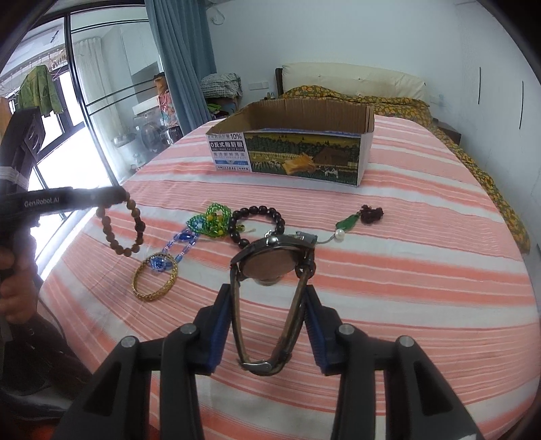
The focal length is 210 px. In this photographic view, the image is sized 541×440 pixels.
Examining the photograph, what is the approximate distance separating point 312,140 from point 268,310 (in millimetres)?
234

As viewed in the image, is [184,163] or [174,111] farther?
[174,111]

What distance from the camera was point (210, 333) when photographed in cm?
7.2

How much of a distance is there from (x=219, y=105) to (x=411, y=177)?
7.801ft

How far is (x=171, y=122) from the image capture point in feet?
5.320

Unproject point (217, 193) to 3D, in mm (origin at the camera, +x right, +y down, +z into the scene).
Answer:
(-82, -68, 338)

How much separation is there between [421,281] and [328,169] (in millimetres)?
209

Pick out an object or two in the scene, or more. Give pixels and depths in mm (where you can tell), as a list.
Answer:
- black bead bracelet [257, 223]
- floral cover [389, 102]: 1569 mm
- gold bangle [155, 281]
- wristwatch [270, 260]: 111 mm
- pink-and-white striped cloth [405, 270]: 183 mm
- blue bead string [179, 243]

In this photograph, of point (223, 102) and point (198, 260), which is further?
point (223, 102)

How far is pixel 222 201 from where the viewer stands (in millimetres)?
316

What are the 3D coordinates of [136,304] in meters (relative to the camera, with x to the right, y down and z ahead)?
(-0.154, 0.083, 0.199)

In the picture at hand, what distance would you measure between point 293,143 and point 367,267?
0.207 meters

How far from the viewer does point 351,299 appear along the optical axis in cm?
17.6

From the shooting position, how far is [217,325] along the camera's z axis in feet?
0.254

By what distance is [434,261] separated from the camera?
0.594ft

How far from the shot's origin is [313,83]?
178.4 centimetres

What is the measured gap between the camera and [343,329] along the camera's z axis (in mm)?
71

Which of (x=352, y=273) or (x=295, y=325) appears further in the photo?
(x=352, y=273)
